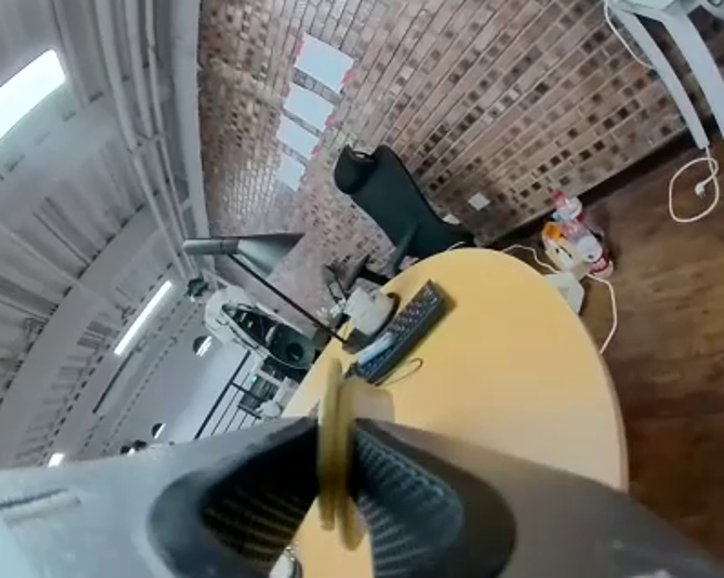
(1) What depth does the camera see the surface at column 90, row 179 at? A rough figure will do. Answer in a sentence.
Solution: In camera coordinates, the surface at column 90, row 179 has a depth of 1.6 m.
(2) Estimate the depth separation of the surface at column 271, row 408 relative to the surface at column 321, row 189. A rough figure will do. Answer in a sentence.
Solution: The distance from the camera to the surface at column 271, row 408 exceeds that to the surface at column 321, row 189 by 2.1 m.
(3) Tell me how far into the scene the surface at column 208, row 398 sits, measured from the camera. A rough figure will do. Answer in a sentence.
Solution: The surface at column 208, row 398 has a depth from the camera of 4.3 m.
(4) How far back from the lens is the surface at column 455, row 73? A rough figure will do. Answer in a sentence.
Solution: The surface at column 455, row 73 sits 1.0 m from the camera.
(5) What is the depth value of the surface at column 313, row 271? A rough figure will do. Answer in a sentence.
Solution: From where the picture was taken, the surface at column 313, row 271 is about 3.2 m away.
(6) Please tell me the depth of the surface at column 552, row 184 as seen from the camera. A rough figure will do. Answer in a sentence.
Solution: The range from the camera to the surface at column 552, row 184 is 1.2 m.
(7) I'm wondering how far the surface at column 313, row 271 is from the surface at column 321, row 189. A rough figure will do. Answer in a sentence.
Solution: The segment joining the surface at column 321, row 189 and the surface at column 313, row 271 has a length of 1.3 m.
